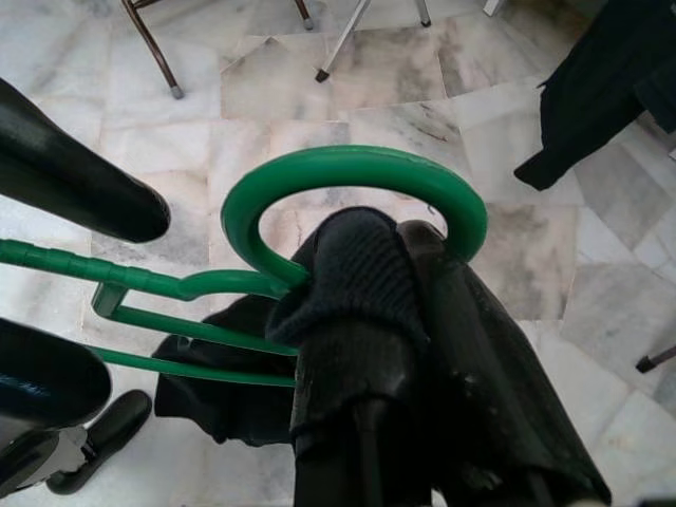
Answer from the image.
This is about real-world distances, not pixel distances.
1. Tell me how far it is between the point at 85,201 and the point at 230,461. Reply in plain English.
The direct distance between the point at 85,201 and the point at 230,461 works out to 0.780m.
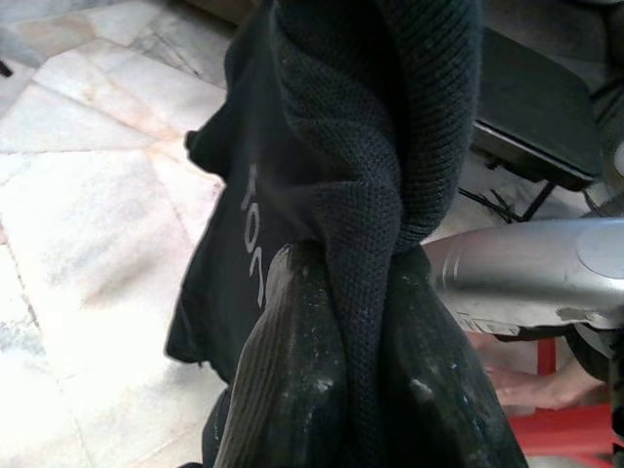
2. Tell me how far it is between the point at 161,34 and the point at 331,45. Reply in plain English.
The direct distance between the point at 161,34 and the point at 331,45 works out to 1.288m.
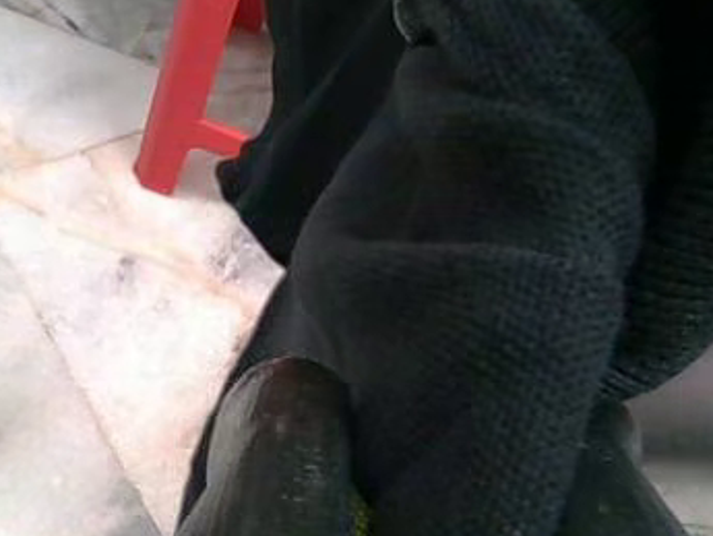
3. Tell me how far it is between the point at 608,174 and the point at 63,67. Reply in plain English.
The direct distance between the point at 608,174 and the point at 63,67 works out to 1.144m.
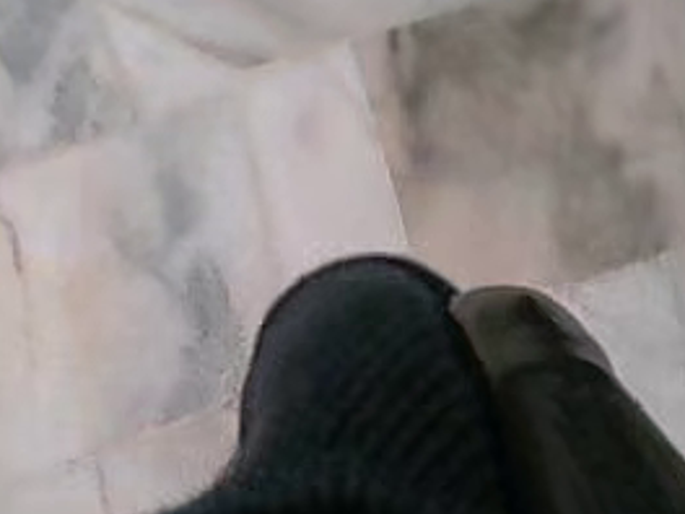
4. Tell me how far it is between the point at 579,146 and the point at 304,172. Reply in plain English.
The direct distance between the point at 579,146 and the point at 304,172 works out to 0.254m.
